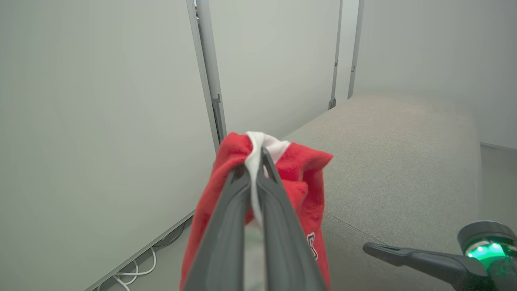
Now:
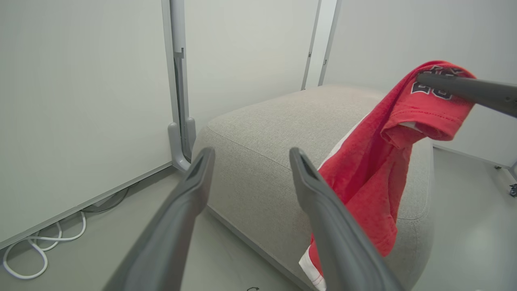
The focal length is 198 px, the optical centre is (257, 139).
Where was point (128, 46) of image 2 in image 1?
[176, 105]
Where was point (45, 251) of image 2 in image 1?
[127, 285]
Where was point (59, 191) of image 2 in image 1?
[134, 234]
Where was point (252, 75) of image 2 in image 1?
[282, 99]
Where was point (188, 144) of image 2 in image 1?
hidden
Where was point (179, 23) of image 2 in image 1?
[213, 74]
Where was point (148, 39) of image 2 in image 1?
[190, 96]
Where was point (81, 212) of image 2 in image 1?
[151, 247]
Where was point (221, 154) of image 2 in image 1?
hidden
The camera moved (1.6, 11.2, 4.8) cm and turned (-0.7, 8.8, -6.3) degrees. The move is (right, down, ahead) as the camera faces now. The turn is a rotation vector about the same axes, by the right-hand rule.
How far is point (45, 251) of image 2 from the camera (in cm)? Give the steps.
Same point in image 1: (127, 285)
Lens distortion: too large to triangulate
Depth by eye ≈ 50.7 cm
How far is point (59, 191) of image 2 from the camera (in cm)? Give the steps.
Same point in image 1: (134, 234)
Lens distortion: too large to triangulate
Depth by eye ≈ 51.6 cm
